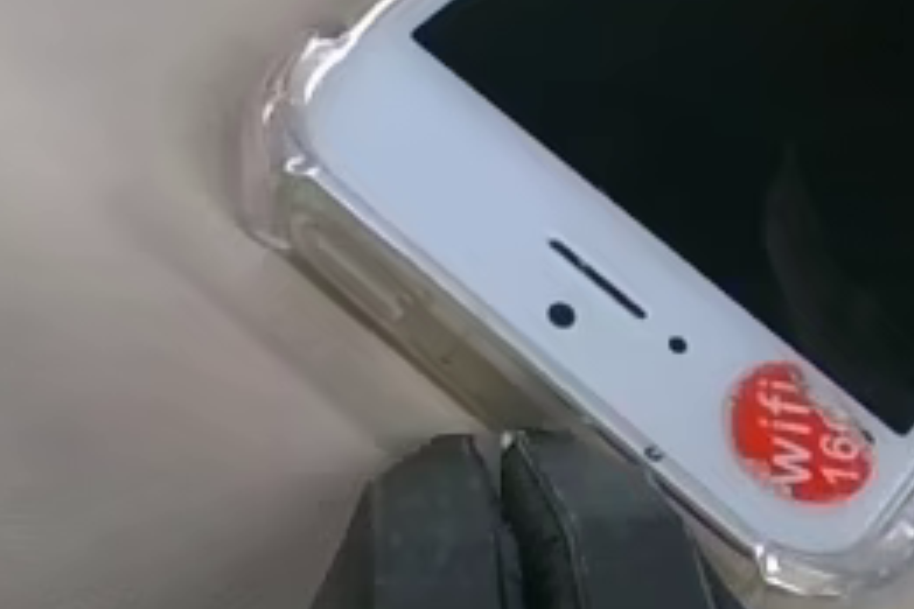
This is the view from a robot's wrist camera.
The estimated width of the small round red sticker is 12 mm.
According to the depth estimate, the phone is 114 mm from the camera.
